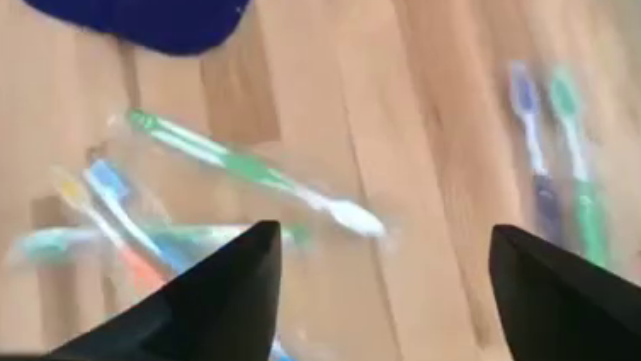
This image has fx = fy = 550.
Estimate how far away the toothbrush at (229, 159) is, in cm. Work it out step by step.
Actual size ≈ 18.6 cm
Endpoints: (128, 113), (384, 231)
Size in pixels = √((384 - 128)² + (231 - 113)²) = 282 px
Depth = focal length × actual size / size in pixels = 550 × 18.6 / 282 = 36.3 cm
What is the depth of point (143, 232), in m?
0.35
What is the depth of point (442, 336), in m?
0.31
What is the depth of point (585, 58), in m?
0.33
